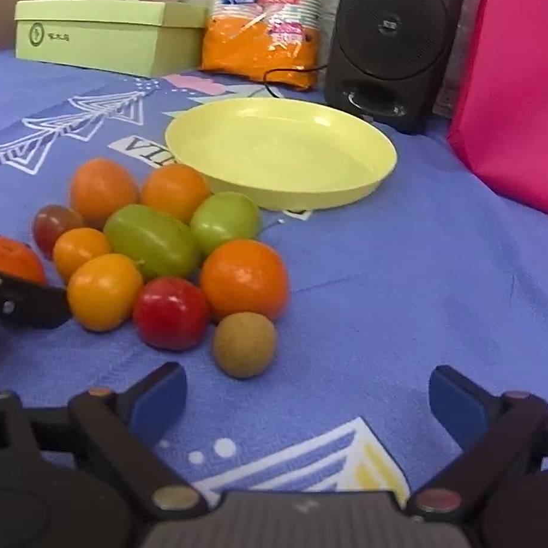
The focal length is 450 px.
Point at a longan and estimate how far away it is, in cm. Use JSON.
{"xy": [245, 344], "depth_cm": 16.7}
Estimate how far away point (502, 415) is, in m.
0.088
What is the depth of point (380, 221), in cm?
30.2
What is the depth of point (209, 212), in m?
0.230
